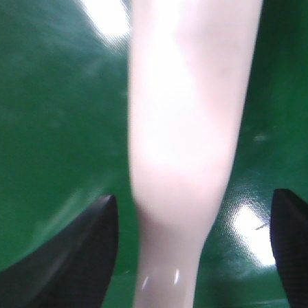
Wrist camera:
The fingertips would come level with the broom at 183,116 after a forward move of 0.6 centimeters.
You point straight at the broom at 183,116 after moving 0.3 centimeters left and 3.6 centimeters up.
